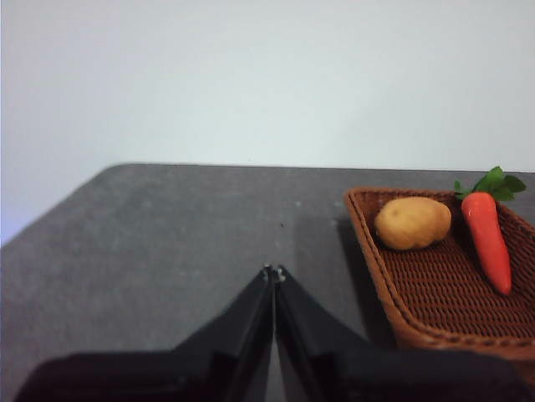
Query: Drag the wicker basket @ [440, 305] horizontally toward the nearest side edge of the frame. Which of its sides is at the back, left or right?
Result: left
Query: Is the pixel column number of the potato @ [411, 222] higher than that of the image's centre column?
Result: yes
